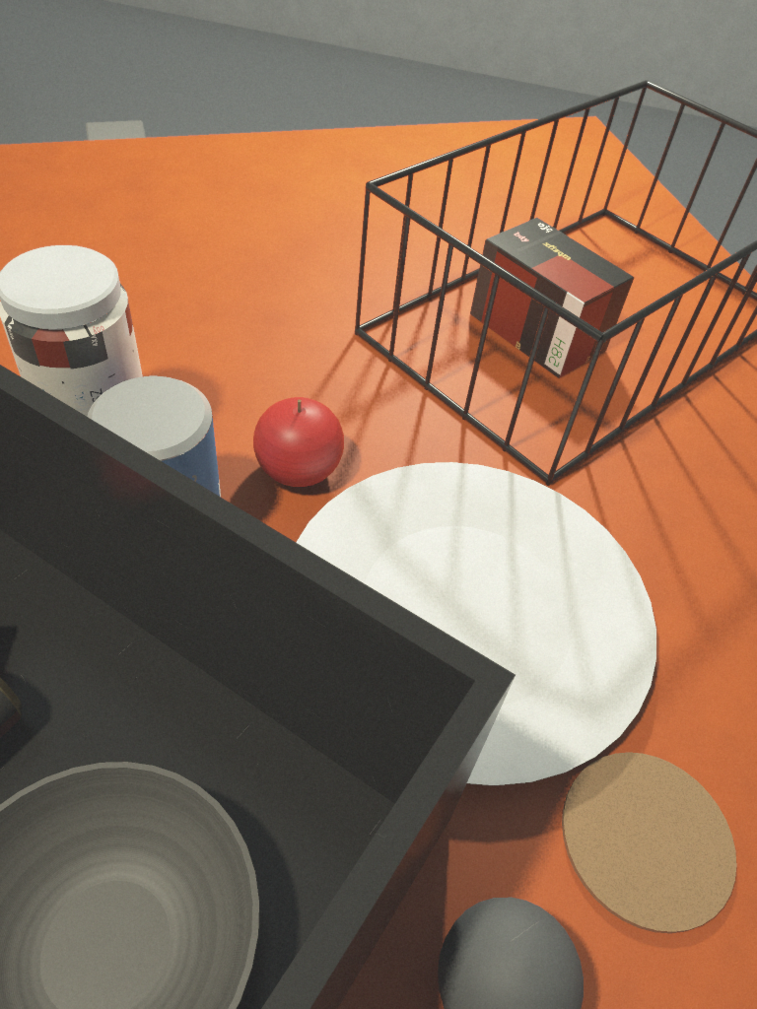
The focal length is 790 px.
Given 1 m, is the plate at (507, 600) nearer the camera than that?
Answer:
yep
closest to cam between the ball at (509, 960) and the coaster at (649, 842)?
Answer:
ball
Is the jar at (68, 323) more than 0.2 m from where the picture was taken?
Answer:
yep
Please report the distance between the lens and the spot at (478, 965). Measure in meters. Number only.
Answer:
0.345
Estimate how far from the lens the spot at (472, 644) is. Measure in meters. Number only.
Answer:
0.514
